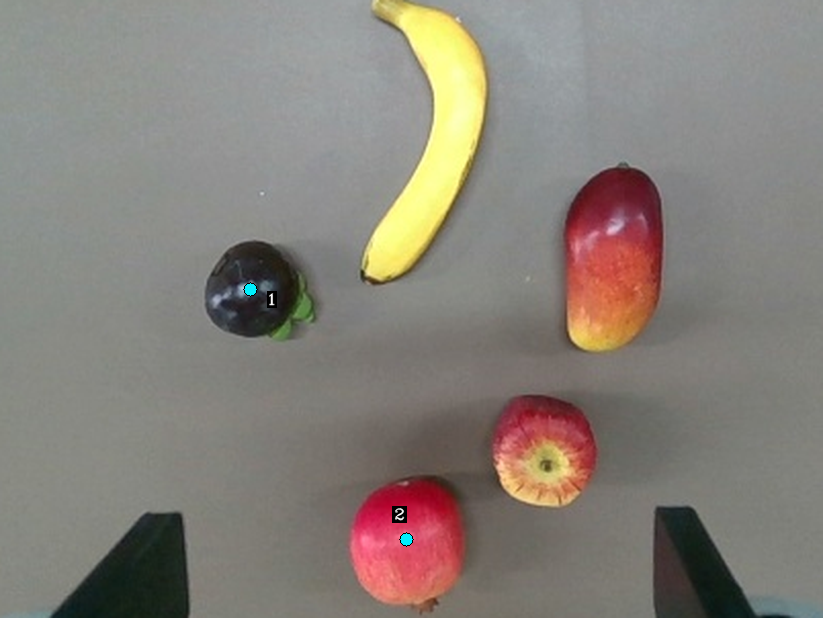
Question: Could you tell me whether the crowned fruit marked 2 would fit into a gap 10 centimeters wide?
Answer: yes

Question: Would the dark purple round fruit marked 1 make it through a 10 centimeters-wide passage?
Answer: yes

